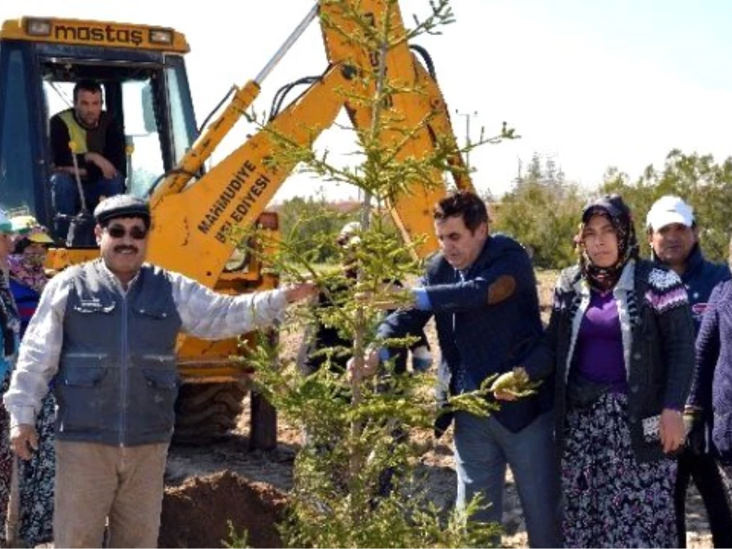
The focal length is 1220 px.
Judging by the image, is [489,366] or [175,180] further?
[175,180]

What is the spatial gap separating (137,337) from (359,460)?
3.73 feet

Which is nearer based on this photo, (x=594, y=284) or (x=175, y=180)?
(x=594, y=284)

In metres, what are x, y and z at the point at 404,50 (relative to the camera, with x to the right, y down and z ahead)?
(0.24, -1.38, 7.51)

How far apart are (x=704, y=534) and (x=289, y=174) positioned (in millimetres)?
3639

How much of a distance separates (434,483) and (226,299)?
144 inches

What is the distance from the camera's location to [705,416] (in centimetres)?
526

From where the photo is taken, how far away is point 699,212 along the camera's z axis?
73.6 feet

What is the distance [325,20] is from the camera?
3.81 meters

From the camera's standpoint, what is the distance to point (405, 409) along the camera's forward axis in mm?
3870

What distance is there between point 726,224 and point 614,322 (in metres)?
18.4

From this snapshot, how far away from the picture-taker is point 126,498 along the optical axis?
15.7 feet

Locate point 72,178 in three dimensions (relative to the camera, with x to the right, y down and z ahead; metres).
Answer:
(-1.90, -0.62, 7.86)

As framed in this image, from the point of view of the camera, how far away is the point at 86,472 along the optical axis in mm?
4636

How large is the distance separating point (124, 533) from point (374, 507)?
1193mm

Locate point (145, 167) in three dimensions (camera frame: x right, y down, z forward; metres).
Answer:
(-1.54, -0.74, 8.50)

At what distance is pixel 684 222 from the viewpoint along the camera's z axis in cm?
571

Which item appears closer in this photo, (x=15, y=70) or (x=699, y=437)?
(x=699, y=437)

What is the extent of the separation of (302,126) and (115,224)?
0.92 meters

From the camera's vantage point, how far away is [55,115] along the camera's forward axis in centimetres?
789

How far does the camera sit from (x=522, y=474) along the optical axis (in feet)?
16.4
